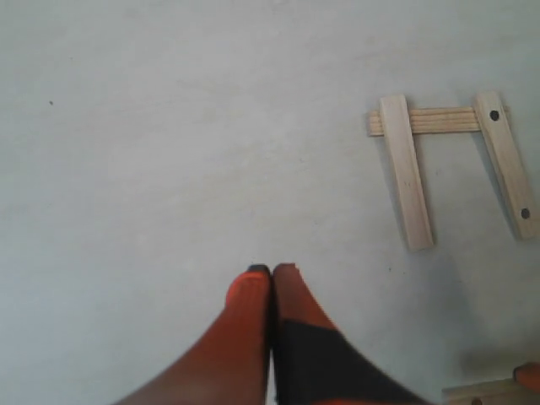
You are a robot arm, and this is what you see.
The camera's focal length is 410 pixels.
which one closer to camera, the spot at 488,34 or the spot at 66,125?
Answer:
The spot at 66,125.
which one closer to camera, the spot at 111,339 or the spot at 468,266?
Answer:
The spot at 111,339.
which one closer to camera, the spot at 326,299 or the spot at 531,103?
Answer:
The spot at 326,299.
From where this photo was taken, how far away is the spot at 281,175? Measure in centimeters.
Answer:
28.8 centimetres.
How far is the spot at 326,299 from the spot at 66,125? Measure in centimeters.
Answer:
20.5 centimetres.
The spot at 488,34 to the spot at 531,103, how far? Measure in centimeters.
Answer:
6.4 centimetres.
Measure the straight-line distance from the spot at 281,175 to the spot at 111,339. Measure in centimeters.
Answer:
14.9 centimetres.
